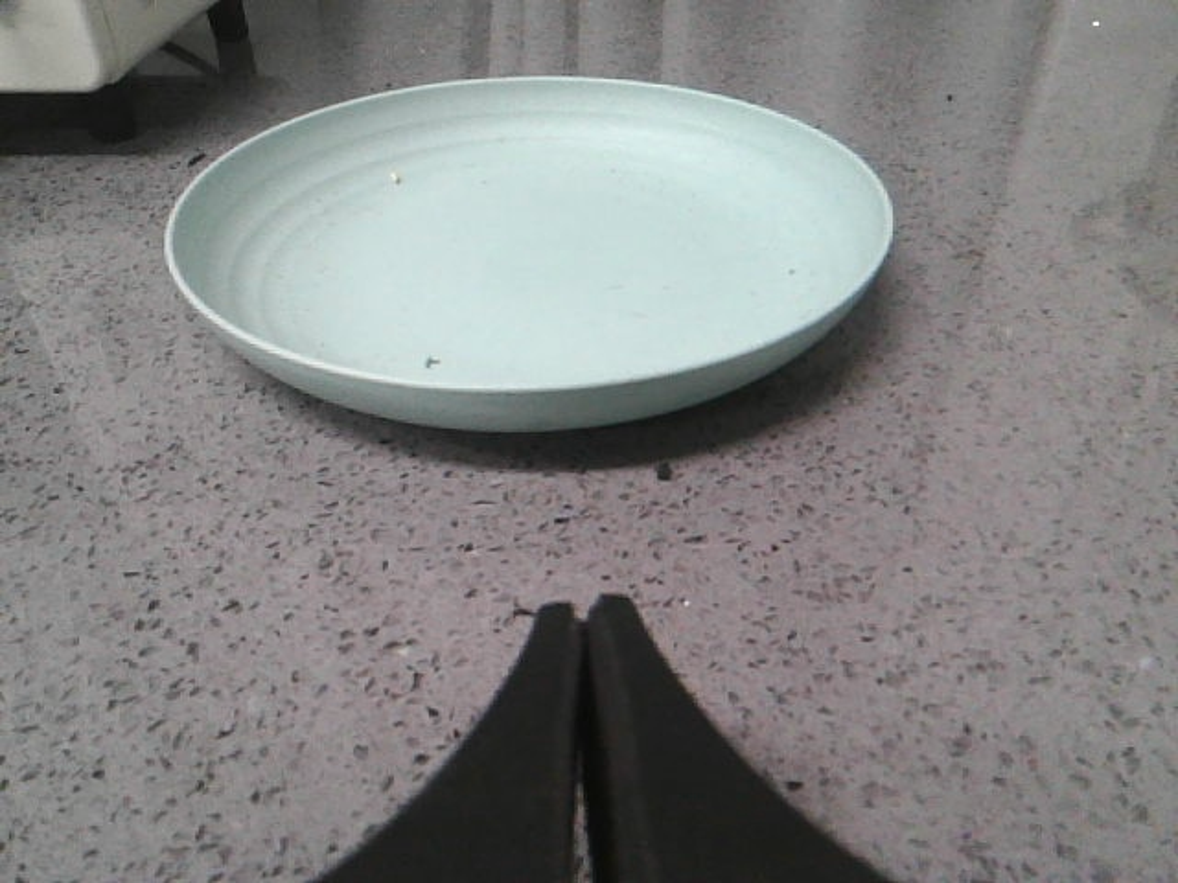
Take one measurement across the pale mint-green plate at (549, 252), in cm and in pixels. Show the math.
Real size ≈ 18.3 cm
Edges: (168, 253), (884, 253)
Size in pixels = 884 - 168 = 716 px
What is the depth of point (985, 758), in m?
0.150
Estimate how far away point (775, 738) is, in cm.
15.3
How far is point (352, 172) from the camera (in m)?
0.313
